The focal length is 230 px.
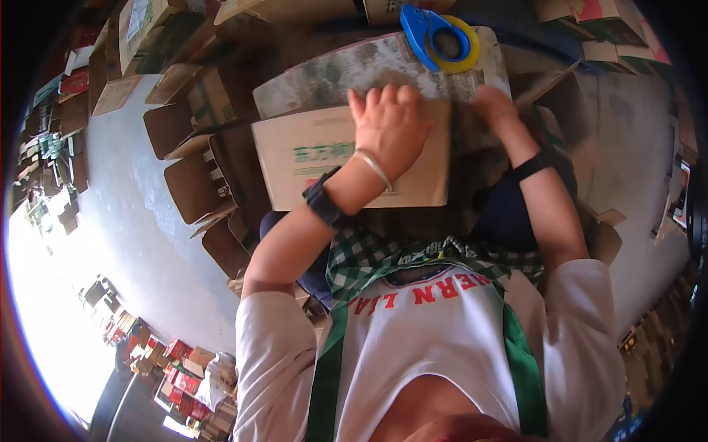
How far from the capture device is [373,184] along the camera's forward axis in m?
0.240

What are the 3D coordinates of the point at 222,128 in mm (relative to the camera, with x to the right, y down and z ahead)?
(-340, -221, 464)

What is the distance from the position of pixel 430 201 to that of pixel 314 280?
26.0cm

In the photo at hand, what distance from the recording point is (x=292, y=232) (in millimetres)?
252

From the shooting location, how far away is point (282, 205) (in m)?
0.390

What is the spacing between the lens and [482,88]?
306 millimetres

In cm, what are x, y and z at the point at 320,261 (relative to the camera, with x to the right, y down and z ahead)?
(-7.0, 8.2, 41.5)

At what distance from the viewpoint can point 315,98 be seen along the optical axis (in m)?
0.453

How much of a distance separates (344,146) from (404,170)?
115 millimetres

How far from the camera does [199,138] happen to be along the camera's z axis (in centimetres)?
37.3

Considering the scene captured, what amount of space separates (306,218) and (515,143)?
0.301 m

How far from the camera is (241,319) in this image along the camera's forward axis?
22.8 cm

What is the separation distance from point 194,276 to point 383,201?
1598 mm

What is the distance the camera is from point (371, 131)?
249 millimetres

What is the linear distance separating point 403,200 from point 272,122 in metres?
0.239

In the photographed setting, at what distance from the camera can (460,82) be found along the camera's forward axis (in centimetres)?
39.6

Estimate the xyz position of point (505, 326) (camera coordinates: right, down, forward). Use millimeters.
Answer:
(130, 97, 154)

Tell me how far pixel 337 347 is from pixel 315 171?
10.27 inches
